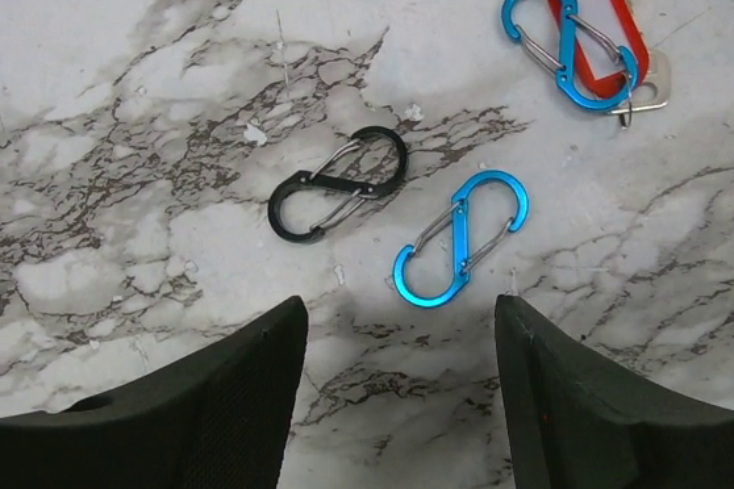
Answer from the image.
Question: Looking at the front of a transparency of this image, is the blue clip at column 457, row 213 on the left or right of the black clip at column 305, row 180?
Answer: right

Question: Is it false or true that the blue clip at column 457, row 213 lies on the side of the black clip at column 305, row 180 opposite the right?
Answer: false

